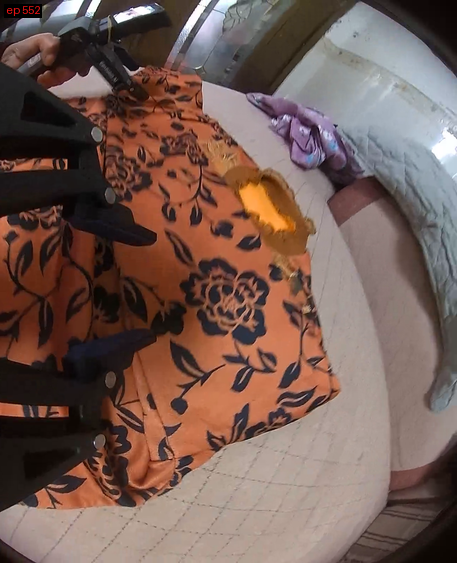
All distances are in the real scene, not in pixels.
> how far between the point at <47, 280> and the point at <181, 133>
Around 25.3 cm.
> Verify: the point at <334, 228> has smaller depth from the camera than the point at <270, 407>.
No.
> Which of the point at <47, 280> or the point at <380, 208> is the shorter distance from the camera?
The point at <47, 280>.
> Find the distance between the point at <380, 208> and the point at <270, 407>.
Around 45.2 cm.
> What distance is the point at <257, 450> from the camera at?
Around 13.9 cm.
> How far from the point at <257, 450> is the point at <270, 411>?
Around 3.8 cm.
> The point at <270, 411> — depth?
Around 15.0 cm.
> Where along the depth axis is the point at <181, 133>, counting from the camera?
Around 24.4 cm.
